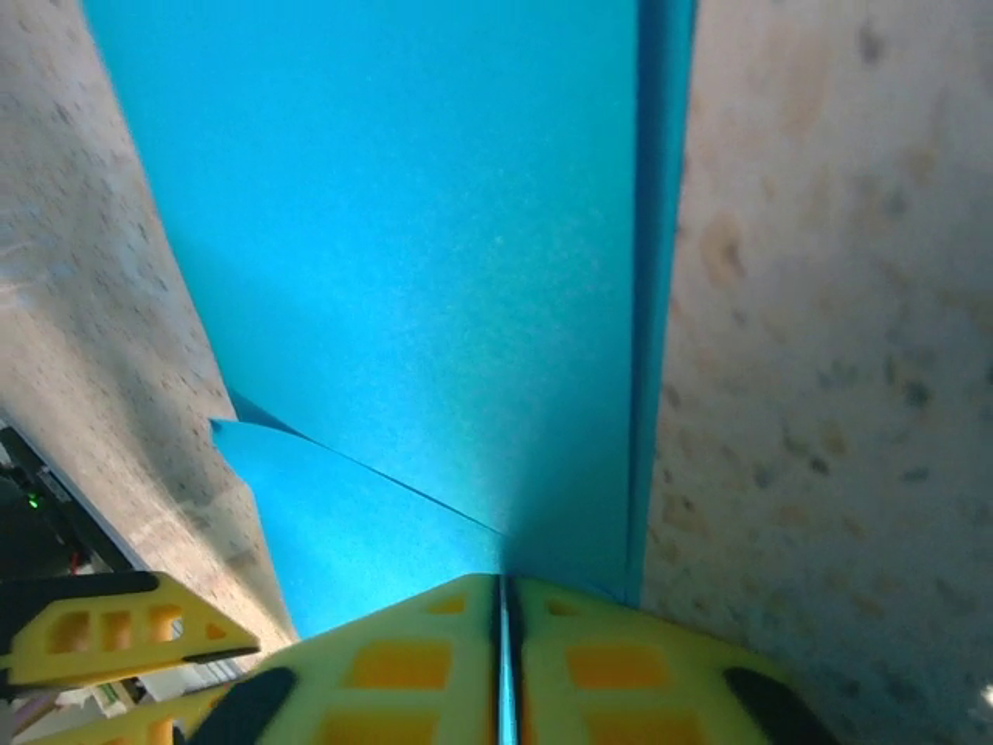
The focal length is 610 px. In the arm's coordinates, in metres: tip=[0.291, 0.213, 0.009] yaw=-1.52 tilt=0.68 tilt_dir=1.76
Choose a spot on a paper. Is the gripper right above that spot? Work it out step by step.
Paper: pixel (419, 278)
Spot straight below the gripper: (516, 595)
Gap right in the image ≈ -0.012 m
Gap up in the image ≈ 0.050 m
Image right, in the arm's axes = (cos(yaw), sin(yaw)) = (cos(-1.52), sin(-1.52)) = (0.051, -0.999)
Image up, in the arm's axes = (-sin(yaw), cos(yaw)) = (0.999, 0.051)
Move = gap right × image right + gap up × image up = -0.012 × (0.051, -0.999) + 0.050 × (0.999, 0.051) = (0.049, 0.015) m
Target = tip + move = (0.291, 0.213) + (0.049, 0.015) = (0.340, 0.228) m
Distance to move = √(0.049² + 0.015²) = 0.051 m
Lined up (within 0.02 m)? 0.051 ≥ 0.02, so no
